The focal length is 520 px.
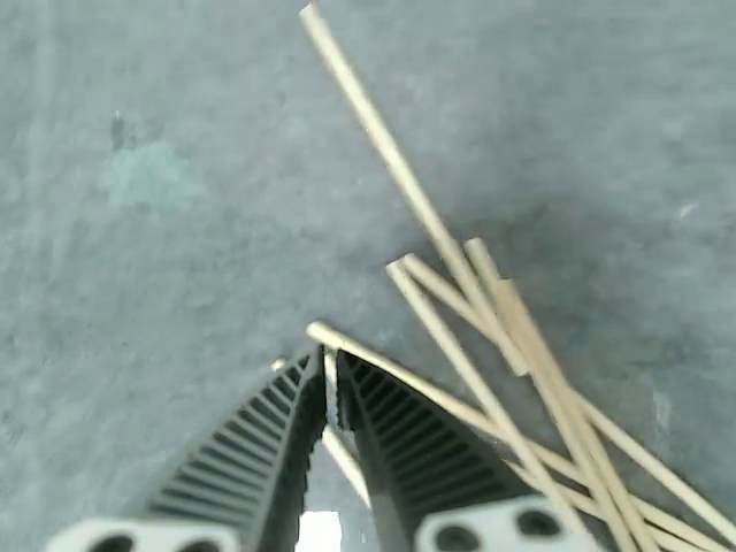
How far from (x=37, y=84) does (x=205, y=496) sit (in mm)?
256

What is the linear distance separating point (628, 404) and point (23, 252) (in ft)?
0.920

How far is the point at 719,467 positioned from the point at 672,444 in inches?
0.81

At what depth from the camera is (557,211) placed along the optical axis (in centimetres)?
22.9

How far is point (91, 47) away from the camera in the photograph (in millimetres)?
256

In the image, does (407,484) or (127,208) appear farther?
(127,208)

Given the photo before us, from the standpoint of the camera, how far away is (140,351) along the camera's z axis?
23.6 cm

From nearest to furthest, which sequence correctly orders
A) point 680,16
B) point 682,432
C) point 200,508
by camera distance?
point 200,508, point 682,432, point 680,16

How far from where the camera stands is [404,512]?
0.261ft

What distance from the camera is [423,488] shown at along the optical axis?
84 mm

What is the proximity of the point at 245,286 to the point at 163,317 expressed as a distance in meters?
0.040

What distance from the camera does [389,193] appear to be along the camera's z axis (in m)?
0.236

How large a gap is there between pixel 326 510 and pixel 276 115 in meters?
0.178

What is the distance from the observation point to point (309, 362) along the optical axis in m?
0.122

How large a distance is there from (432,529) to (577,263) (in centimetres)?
17.9

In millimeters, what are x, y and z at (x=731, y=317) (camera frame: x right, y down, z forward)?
(153, 17, 218)

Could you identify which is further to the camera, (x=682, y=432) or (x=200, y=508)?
(x=682, y=432)

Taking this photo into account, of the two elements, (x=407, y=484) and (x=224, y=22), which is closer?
(x=407, y=484)

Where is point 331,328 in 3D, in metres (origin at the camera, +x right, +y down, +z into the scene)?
(-0.015, 0.023, 0.231)

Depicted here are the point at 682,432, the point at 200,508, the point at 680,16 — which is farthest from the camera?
the point at 680,16

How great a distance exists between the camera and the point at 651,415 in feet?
0.708

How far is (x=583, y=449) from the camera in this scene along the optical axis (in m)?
0.215

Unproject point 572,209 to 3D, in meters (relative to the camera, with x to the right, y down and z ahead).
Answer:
(0.090, -0.029, 0.228)
